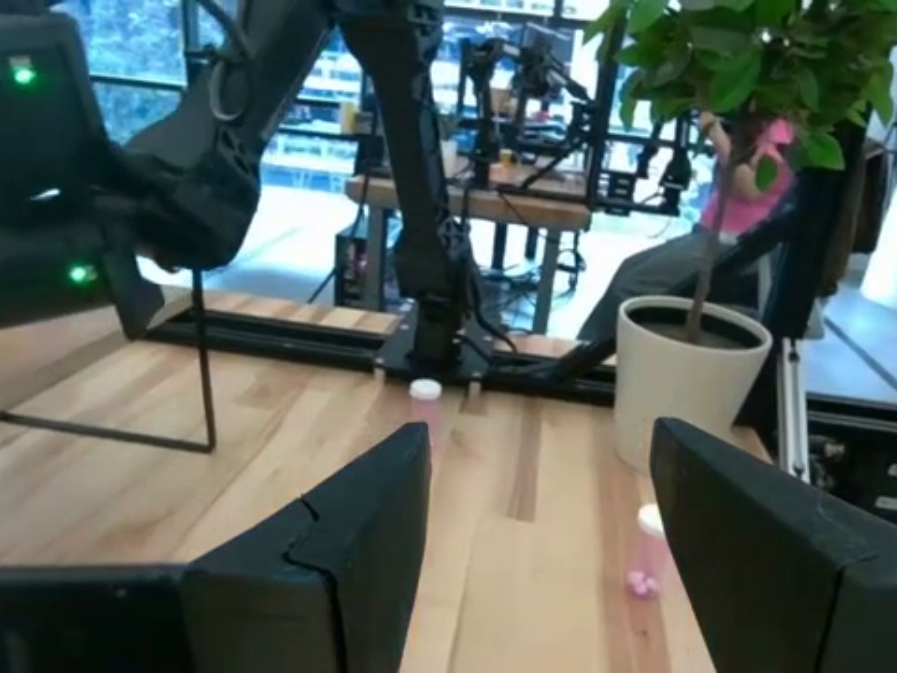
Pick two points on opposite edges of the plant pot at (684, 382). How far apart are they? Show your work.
True size: about 11.3 cm
Edge pixels: (617, 383), (750, 387)
Apparent size = sqrt((750 - 617)^2 + (387 - 383)^2) = 133 px
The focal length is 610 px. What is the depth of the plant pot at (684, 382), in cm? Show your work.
Distance from the camera = focal length * true size / apparent size = 610 * 11.3 / 133 = 51.8 cm
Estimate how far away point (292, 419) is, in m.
0.583
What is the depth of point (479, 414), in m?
0.629
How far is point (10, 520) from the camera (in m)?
0.419
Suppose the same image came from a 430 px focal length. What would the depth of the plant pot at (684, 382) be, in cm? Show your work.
Distance from the camera = focal length * true size / apparent size = 430 * 11.3 / 133 = 36.5 cm
